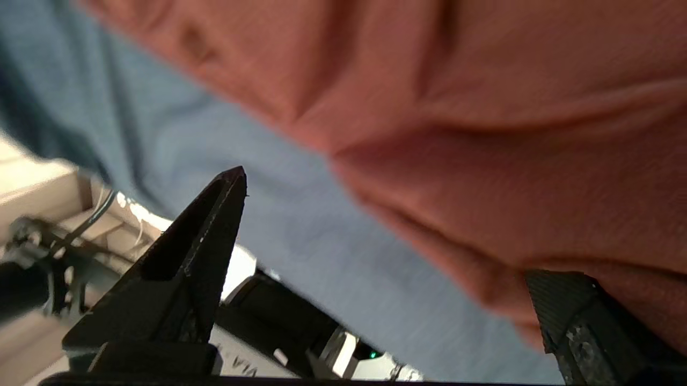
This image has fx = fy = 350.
Q: What distance is there between the surface at (257, 116) and the surface at (23, 133)? (in mm) Digits only.
A: 244
Q: What distance is there between the surface at (90, 37) and the surface at (158, 155)? (in mm) Digits only.
A: 75
Q: What distance is there between the surface at (287, 350) and the surface at (278, 166)? (in mm) Digits only.
A: 309
Q: camera to the surface at (257, 116) distance pls
(in mm) Digits only.
A: 161
Q: How far away from the viewer does the surface at (25, 87) sit? (in mm) Digits only.
A: 253
Q: For the surface at (278, 166) and the surface at (287, 350), whose distance to the camera is larger?
A: surface at (287, 350)
Q: Please report the distance between the lens and the surface at (90, 37). (in mm) Digits only.
A: 198
Q: what is distance of the surface at (158, 155) to the camera
(in mm) Digits only.
A: 229
